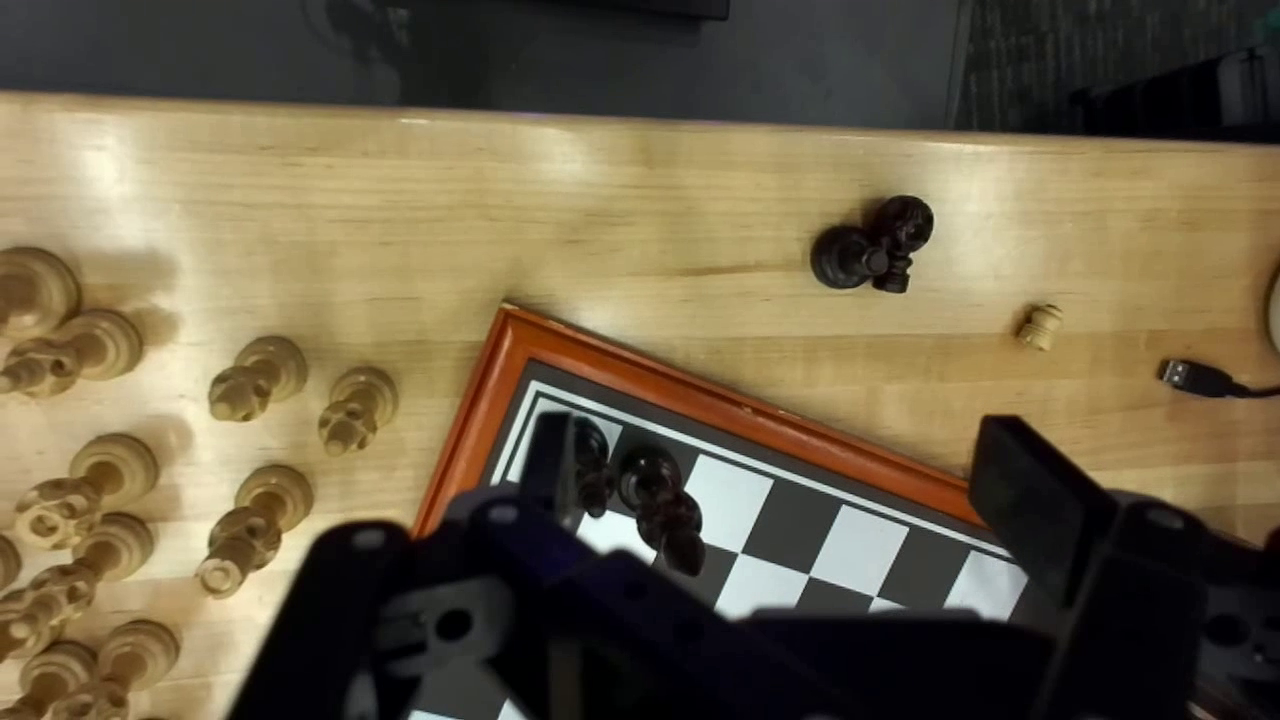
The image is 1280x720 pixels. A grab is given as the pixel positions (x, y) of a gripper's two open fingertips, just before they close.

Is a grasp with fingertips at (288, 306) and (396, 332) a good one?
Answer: No

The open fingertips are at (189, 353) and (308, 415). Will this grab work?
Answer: Yes

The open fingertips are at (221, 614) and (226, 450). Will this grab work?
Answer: Yes

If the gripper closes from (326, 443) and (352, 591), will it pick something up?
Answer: No

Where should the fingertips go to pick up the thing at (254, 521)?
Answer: [[190, 505], [302, 567]]

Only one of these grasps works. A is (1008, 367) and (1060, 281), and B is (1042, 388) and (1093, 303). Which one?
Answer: A

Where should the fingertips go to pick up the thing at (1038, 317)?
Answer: [[1007, 313], [1057, 335]]

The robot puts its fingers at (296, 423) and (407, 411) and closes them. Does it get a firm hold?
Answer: Yes

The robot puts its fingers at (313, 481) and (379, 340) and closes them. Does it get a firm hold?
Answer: Yes

